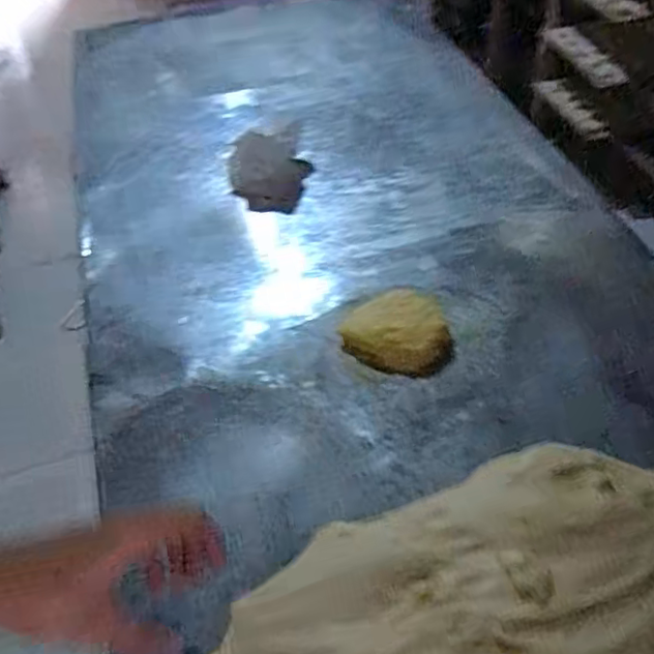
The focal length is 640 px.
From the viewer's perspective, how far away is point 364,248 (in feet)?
2.499

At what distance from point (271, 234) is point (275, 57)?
0.492 meters

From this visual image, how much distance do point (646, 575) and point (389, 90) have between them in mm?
802

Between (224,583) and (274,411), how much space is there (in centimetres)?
16.9

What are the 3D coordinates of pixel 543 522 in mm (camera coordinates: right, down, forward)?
(166, 149, 471)

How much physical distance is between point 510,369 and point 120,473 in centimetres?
37.7

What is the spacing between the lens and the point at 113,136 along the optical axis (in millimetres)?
1019

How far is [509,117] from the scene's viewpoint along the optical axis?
3.041ft

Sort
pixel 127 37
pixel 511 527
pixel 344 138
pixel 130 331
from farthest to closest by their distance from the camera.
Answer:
pixel 127 37, pixel 344 138, pixel 130 331, pixel 511 527

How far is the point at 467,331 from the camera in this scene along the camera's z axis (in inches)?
25.62

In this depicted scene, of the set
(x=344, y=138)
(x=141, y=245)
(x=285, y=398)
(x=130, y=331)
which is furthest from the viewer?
(x=344, y=138)

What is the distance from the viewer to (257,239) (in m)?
0.799

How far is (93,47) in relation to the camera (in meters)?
1.245

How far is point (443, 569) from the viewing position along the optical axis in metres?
0.455

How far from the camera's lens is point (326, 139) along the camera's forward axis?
0.924 m

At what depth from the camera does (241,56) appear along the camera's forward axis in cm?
117.3

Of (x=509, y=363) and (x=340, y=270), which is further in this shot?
(x=340, y=270)

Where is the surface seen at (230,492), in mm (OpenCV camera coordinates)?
(-82, 144, 567)

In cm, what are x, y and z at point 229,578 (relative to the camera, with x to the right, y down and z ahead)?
(-7.4, 19.5, 50.3)

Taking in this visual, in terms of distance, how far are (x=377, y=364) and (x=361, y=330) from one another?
1.63 inches

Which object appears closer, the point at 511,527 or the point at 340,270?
the point at 511,527

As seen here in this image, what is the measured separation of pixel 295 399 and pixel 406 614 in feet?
0.787

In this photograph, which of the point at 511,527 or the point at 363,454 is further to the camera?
the point at 363,454
